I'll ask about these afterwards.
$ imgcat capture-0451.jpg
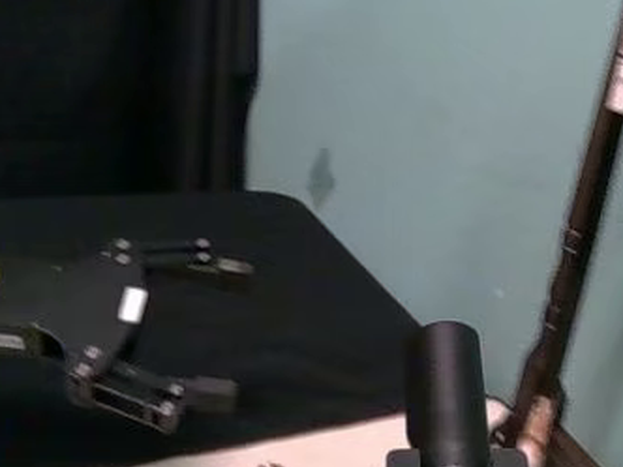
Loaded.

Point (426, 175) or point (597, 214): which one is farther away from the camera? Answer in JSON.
{"estimate": "point (426, 175)"}
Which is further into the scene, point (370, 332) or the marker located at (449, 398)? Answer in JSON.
{"estimate": "point (370, 332)"}
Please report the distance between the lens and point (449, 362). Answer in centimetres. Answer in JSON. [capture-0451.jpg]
{"estimate_cm": 16.9}
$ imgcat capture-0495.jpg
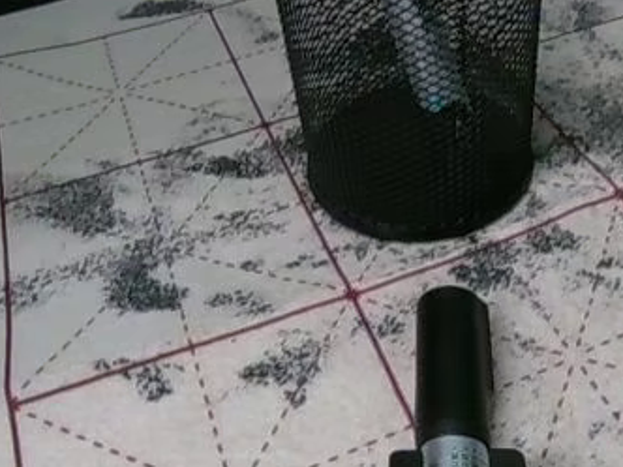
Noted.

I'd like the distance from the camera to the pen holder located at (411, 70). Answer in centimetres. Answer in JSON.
{"estimate_cm": 20.0}
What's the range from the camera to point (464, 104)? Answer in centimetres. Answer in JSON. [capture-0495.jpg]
{"estimate_cm": 21.0}
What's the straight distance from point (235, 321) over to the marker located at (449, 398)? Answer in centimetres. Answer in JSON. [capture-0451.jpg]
{"estimate_cm": 47.5}
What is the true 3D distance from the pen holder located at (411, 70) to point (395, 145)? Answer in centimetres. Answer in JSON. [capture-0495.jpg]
{"estimate_cm": 2.7}
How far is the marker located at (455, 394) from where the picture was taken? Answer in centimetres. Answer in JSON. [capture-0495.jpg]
{"estimate_cm": 16.5}
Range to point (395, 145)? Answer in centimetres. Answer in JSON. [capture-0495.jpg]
{"estimate_cm": 22.1}
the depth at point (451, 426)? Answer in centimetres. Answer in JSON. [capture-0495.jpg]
{"estimate_cm": 16.1}
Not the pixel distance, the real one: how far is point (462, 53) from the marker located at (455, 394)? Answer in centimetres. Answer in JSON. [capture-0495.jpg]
{"estimate_cm": 9.2}
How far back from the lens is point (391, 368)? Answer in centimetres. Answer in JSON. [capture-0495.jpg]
{"estimate_cm": 21.3}
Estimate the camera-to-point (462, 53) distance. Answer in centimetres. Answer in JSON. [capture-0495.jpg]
{"estimate_cm": 19.8}
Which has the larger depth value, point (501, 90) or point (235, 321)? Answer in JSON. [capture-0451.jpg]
{"estimate": "point (235, 321)"}
